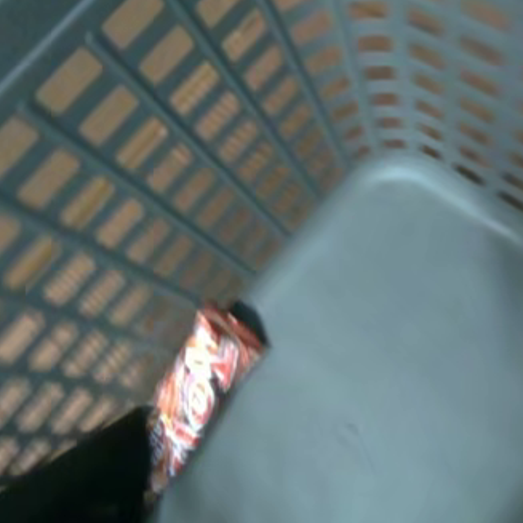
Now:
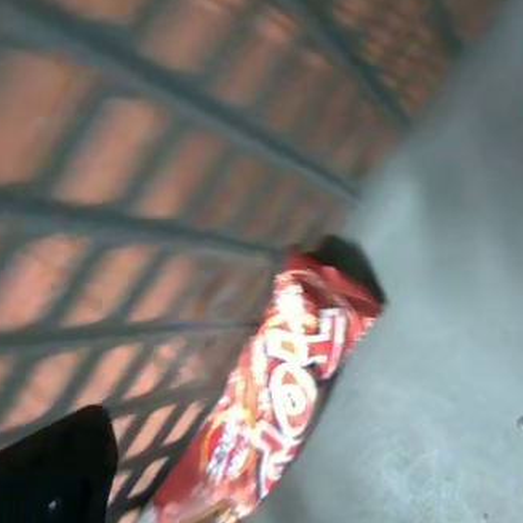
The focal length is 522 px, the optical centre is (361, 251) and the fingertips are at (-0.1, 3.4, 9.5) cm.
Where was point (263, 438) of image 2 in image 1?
[178, 432]
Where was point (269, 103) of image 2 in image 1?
[200, 211]
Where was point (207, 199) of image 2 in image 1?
[160, 255]
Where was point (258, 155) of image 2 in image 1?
[189, 235]
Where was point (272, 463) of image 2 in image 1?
[182, 450]
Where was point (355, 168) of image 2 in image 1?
[254, 258]
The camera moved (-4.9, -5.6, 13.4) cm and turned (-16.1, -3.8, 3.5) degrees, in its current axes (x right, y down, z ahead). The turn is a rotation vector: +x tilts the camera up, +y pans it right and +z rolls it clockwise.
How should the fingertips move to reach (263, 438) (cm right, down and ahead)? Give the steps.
Same point in image 1: (178, 432)
Lens distortion: small
Corrected for the turn = (178, 432) rotated by (16.1, 3.8, -3.5) degrees = (231, 286)
Parallax in y = 286 − 438 = -152 px
Pixels from centre = 286 − 251 = 35 px
Depth = (focal length × move down − pixels from centre × move ahead) ÷ parallax = (522 × (-5.6) − 35 × 13.4) ÷ (-152) = (-2923.2 − 469) ÷ (-152) = -3392.2 ÷ (-152) = 22.3 cm
Right of the camera = (x − centre x) × depth ÷ focal length = (263 − 361) × 22.3 ÷ 522 = -4.2 cm
Down from the camera = (y − centre y) × depth ÷ focal length = (438 − 251) × 22.3 ÷ 522 = 8.0 cm
From the fingertips = (right, down, depth) − fingertips = (-4.2, 8.0, 22.3) − (-0.1, 3.4, 9.5) = (-4.1, 4.6, 12.8) cm
Between the fingers? no
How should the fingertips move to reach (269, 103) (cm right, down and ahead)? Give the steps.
Same point in image 1: (200, 211)
Lens distortion: small
Corrected for the turn = (200, 211) rotated by (16.1, 3.8, -3.5) degrees = (222, 68)
Parallax in x = 222 − 269 = -47 px
Pixels from centre = 222 − 361 = -139 px
Depth = (focal length × move right − pixels from centre × move ahead) ÷ parallax = (522 × (-4.9) − (-139) × 13.4) ÷ (-47) = (-2557.8 − (-1862.6)) ÷ (-47) = -695.2 ÷ (-47) = 14.8 cm
Right of the camera = (x − centre x) × depth ÷ focal length = (269 − 361) × 14.8 ÷ 522 = -2.6 cm
Down from the camera = (y − centre y) × depth ÷ focal length = (103 − 251) × 14.8 ÷ 522 = -4.2 cm
From the fingertips = (right, down, depth) − fingertips = (-2.6, -4.2, 14.8) − (-0.1, 3.4, 9.5) = (-2.5, -7.6, 5.3) cm
Between the fingers? no
